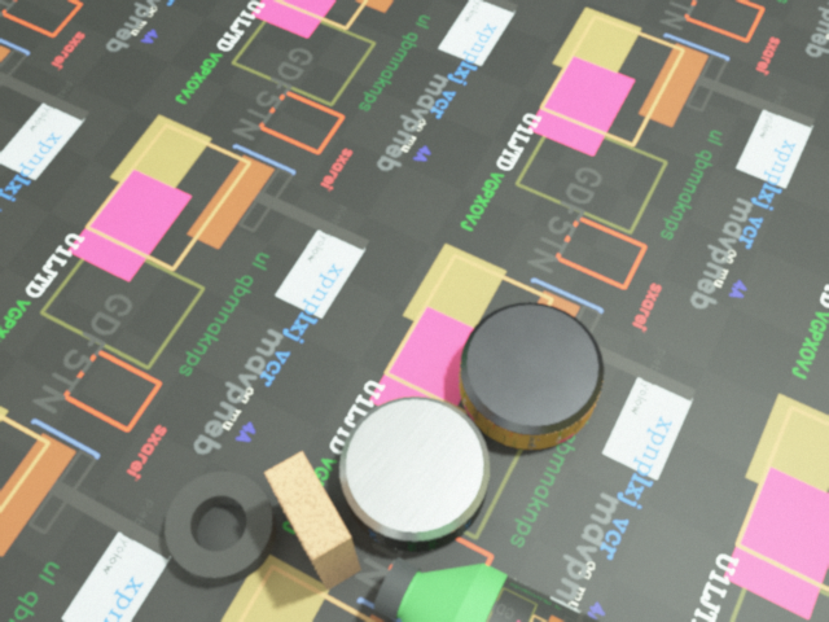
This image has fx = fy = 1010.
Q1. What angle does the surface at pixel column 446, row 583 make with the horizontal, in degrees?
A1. 43 degrees.

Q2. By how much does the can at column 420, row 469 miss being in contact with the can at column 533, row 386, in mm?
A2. 7 mm.

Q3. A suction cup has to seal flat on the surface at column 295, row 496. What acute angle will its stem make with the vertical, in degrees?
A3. 0 degrees.

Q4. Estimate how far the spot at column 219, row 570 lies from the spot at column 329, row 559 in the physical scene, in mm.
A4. 78 mm.

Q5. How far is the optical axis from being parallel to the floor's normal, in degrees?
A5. 26 degrees.

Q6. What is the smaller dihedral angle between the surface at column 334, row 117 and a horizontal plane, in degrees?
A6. 0 degrees.

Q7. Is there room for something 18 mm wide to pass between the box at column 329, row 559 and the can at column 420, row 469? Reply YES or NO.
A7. NO.

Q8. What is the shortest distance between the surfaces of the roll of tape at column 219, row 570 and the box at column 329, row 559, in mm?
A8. 6 mm.

